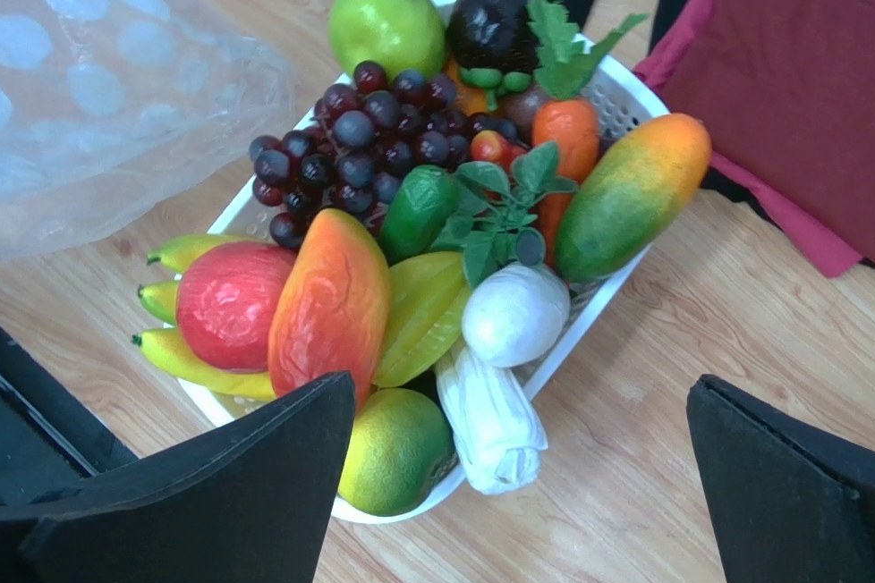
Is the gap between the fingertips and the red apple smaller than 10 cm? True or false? false
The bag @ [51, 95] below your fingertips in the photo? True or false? false
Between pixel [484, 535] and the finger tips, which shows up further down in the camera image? pixel [484, 535]
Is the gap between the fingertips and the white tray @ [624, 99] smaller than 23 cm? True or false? false
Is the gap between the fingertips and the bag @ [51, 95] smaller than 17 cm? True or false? false
